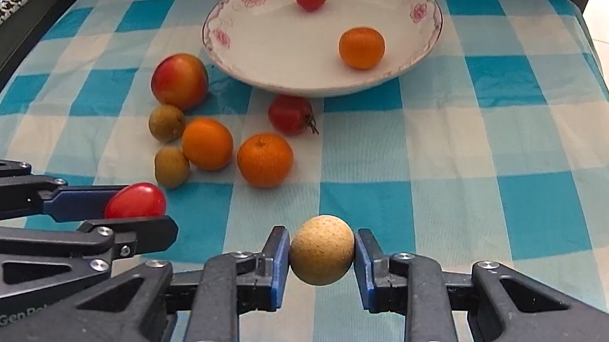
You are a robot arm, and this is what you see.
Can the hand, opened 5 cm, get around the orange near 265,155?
Yep
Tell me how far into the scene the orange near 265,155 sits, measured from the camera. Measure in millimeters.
It's about 223 mm away.
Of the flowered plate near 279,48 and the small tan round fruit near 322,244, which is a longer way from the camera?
The flowered plate sits farther back.
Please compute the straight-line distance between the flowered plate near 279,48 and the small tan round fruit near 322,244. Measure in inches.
roughly 8.2 in
